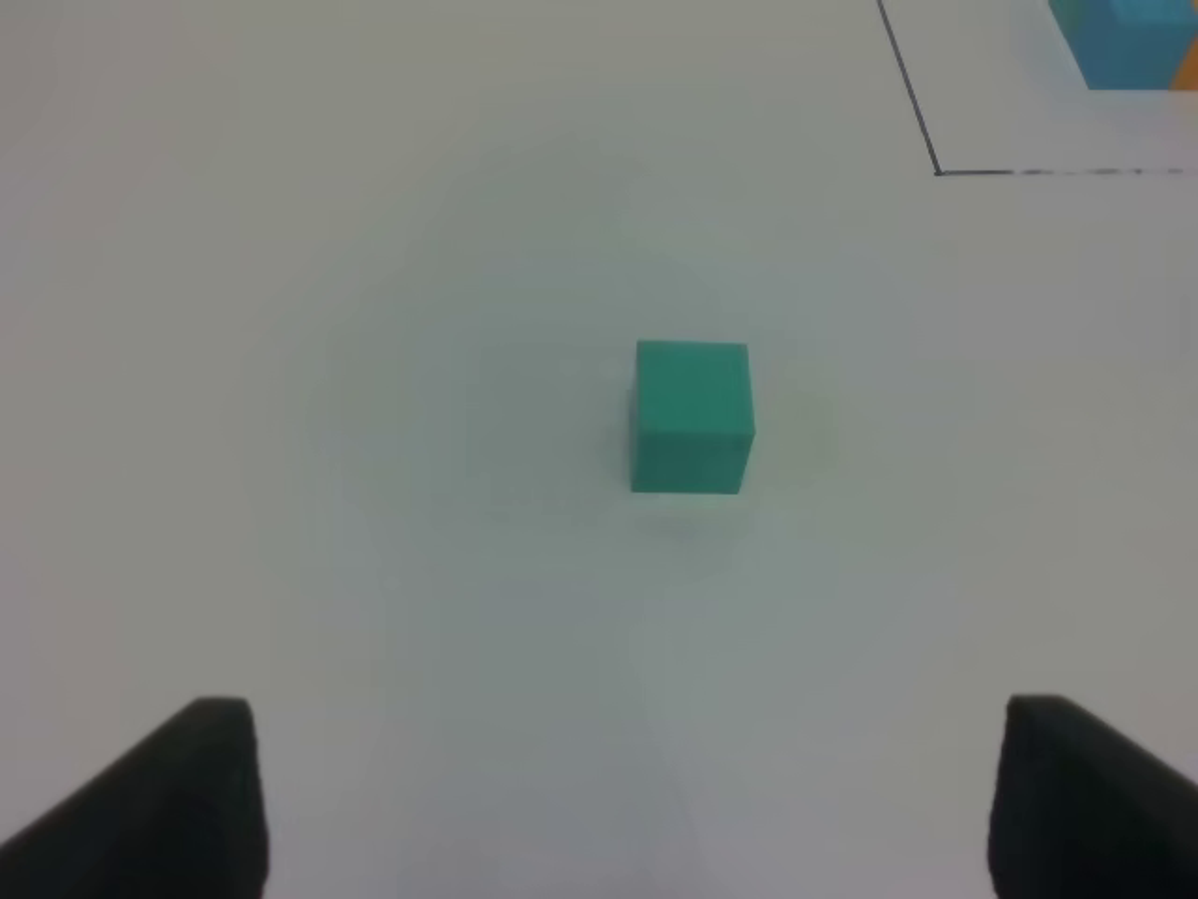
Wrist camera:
Question: how wide the teal-green cube located at column 693, row 412 is? No need to be exact. Tell me briefly.
Answer: roughly 39 mm

Question: the depth at the teal-green cube located at column 693, row 412? No need to be exact. Tell me briefly.
Answer: It's about 376 mm away.

